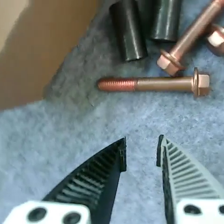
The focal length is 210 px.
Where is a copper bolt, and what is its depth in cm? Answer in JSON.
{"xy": [150, 83], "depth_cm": 14.9}
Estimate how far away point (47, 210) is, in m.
0.07
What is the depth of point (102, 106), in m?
0.17
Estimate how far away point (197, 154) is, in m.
0.16
